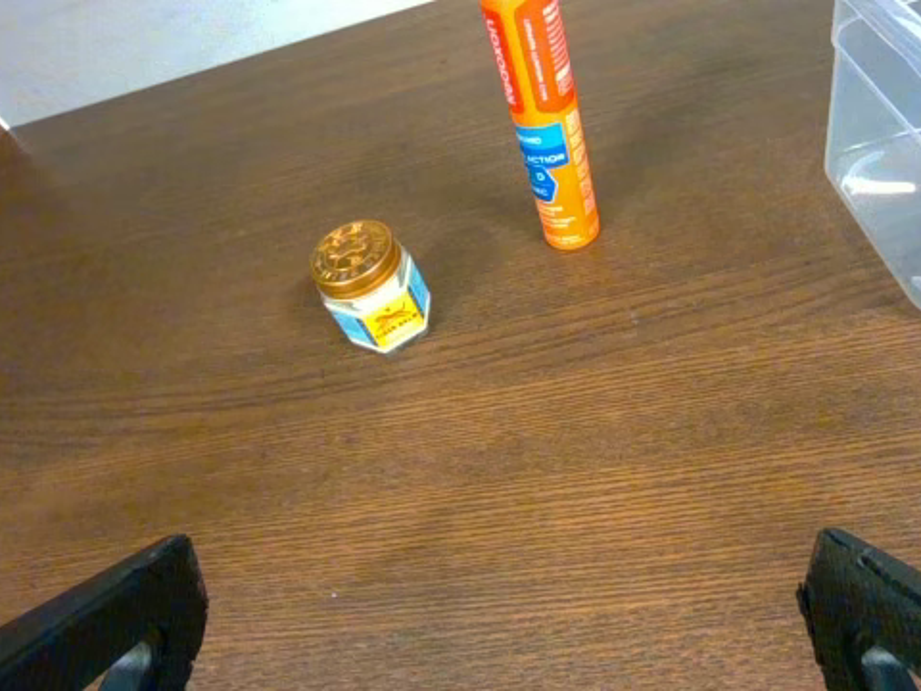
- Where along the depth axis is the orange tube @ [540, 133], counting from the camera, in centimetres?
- Somewhere near 25.7 centimetres.
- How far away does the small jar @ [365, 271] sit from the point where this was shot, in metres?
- Depth: 0.261 metres.
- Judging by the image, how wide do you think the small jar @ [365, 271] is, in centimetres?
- Maybe 4.3 centimetres.
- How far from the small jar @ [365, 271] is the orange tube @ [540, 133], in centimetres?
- Straight line: 9.2 centimetres.
